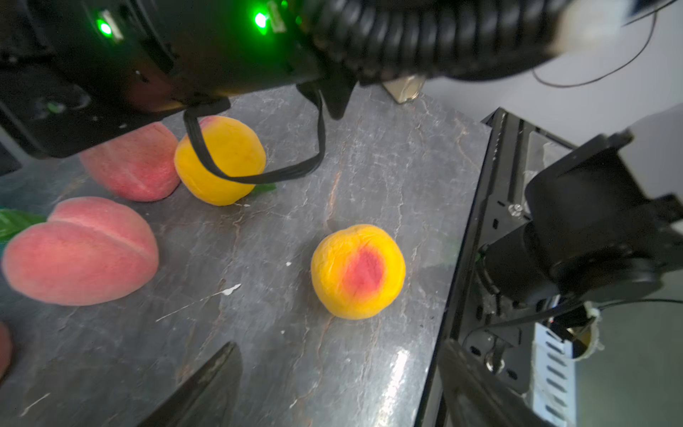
What's the straight-line gap from fingertip to the plain yellow toy peach at (x=356, y=264) in cm?
Something like 8.1 cm.
